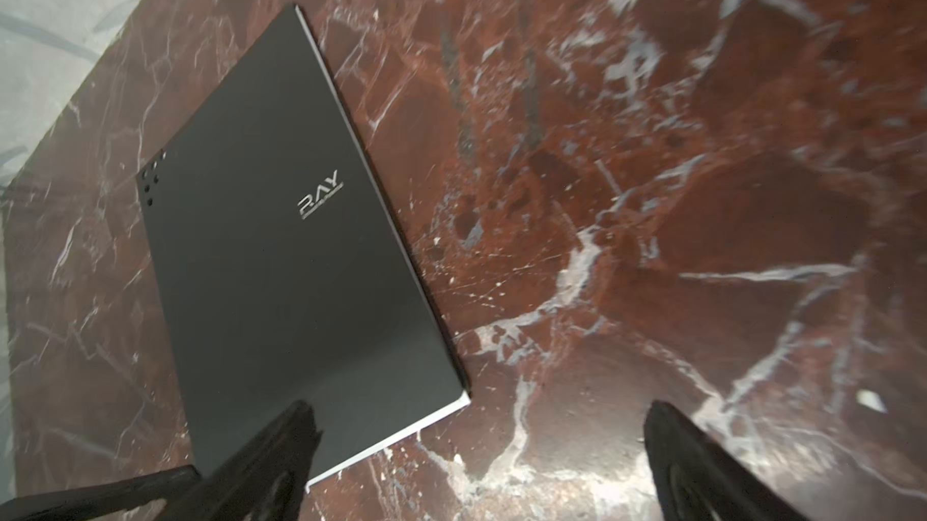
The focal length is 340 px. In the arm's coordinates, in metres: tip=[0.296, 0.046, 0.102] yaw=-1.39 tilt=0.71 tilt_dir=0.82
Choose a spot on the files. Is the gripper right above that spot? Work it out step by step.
Files: at (400, 430)
Where the gripper would land: (555, 338)
Offset right in the image: about -0.096 m
Offset up in the image: about -0.061 m
Image right, in the arm's axes = (cos(yaw), sin(yaw)) = (cos(-1.39), sin(-1.39)) = (0.180, -0.984)
Image up, in the arm's axes = (-sin(yaw), cos(yaw)) = (0.984, 0.180)
Move = offset right * image right + offset up * image up = -0.096 * (0.180, -0.984) + (-0.061) * (0.984, 0.180) = (-0.077, 0.083) m
Goal = tip + move = (0.296, 0.046) + (-0.077, 0.083) = (0.219, 0.129) m
Length of the move = sqrt((-0.077)^2 + 0.083^2) = 0.113 m
Lined up (within 0.02 m)? 0.113 >= 0.02, so no
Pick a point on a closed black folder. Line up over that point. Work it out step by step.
Closed black folder: at (275, 272)
Where the gripper would land: (555, 338)
Offset right in the image: about -0.219 m
Offset up in the image: about 0.028 m
Image right, in the arm's axes = (cos(yaw), sin(yaw)) = (cos(-1.39), sin(-1.39)) = (0.180, -0.984)
Image up, in the arm's axes = (-sin(yaw), cos(yaw)) = (0.984, 0.180)
Move = offset right * image right + offset up * image up = -0.219 * (0.180, -0.984) + 0.028 * (0.984, 0.180) = (-0.012, 0.221) m
Goal = tip + move = (0.296, 0.046) + (-0.012, 0.221) = (0.284, 0.267) m
Length of the move = sqrt((-0.012)^2 + 0.221^2) = 0.221 m
Lined up already (within 0.02 m)? 0.221 >= 0.02, so no
